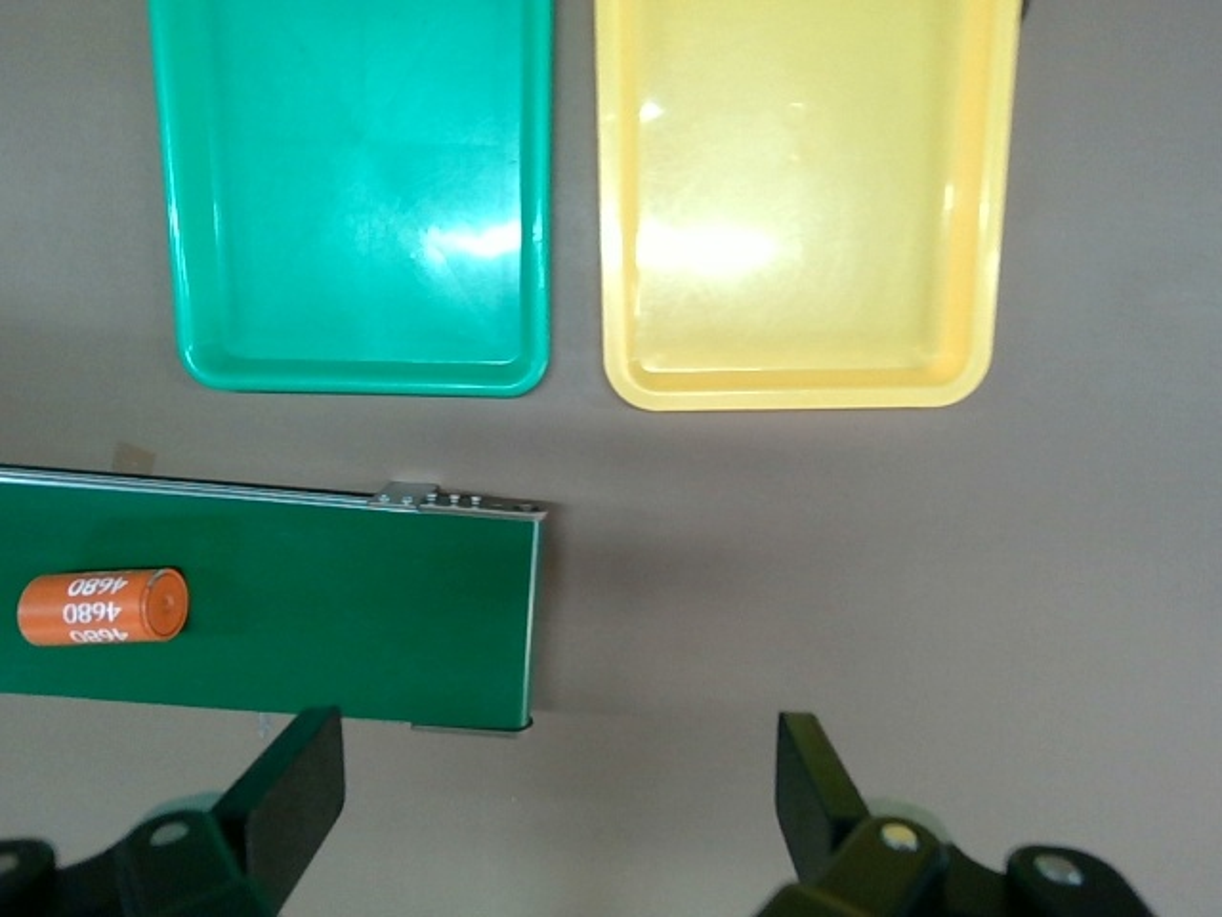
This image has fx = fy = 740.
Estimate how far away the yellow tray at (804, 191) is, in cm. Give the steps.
Physical size ≈ 26.6 cm
Opposite edges: (600, 205), (1003, 205)
Apparent size = 1003 − 600 = 403 px
Depth = focal length × physical size / apparent size = 740 × 26.6 / 403 = 48.8 cm
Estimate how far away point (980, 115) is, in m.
0.483
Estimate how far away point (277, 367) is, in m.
0.518
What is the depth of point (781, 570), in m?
0.556
